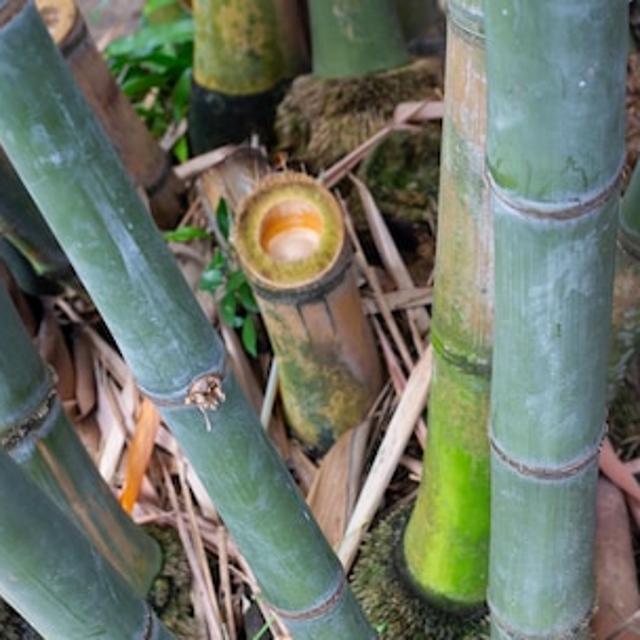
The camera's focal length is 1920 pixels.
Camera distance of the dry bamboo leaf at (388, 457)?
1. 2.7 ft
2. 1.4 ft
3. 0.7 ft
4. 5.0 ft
4
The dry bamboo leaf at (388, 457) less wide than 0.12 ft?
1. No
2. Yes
2
